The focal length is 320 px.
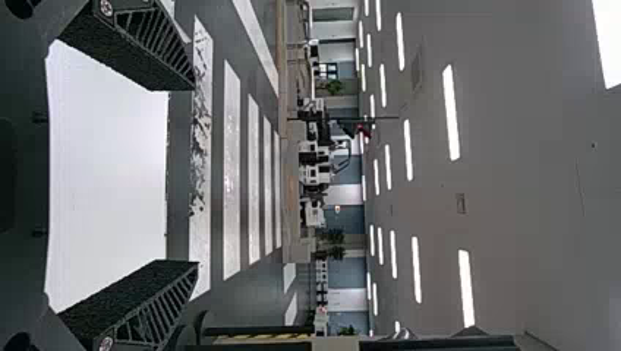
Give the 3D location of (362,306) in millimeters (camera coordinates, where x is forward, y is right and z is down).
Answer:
(13787, 2041, 5763)

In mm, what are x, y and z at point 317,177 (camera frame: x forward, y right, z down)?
(9664, 48, 108)

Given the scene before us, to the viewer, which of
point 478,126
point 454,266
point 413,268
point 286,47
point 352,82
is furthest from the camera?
point 352,82

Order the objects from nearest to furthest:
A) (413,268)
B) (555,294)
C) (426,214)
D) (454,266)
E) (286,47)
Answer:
(555,294), (454,266), (426,214), (413,268), (286,47)

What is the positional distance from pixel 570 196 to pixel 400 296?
621.0 cm

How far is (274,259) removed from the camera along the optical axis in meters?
5.63

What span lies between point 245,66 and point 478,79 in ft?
9.18

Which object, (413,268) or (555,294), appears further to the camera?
(413,268)

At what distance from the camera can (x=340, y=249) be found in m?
14.19

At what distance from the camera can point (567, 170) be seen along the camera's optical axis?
221.4 centimetres

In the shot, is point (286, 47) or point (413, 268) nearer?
point (413, 268)

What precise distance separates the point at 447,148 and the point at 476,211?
1.18 m

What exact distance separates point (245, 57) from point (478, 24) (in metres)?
2.78

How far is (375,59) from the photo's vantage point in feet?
32.83

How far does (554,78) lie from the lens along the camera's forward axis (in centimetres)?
231.8

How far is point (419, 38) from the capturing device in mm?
5604

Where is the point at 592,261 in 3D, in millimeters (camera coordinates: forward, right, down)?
(2022, 1775, 559)

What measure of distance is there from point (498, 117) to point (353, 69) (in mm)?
11090

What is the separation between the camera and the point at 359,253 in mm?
14141

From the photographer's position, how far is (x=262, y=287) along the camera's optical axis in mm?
4682

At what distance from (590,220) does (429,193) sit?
3.27 meters

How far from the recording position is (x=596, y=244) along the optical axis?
78.16 inches

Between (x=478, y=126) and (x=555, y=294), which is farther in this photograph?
(x=478, y=126)
